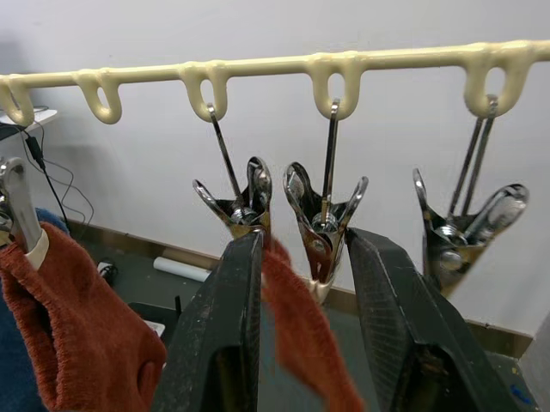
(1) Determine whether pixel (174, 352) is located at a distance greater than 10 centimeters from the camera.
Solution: no
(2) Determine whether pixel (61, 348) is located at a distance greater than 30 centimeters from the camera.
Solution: no
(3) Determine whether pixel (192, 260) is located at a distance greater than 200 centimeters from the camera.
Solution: no
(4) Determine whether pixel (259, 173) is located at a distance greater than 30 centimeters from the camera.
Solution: no
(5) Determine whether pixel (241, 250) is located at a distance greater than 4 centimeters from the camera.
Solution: yes
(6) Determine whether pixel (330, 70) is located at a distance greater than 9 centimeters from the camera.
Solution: yes
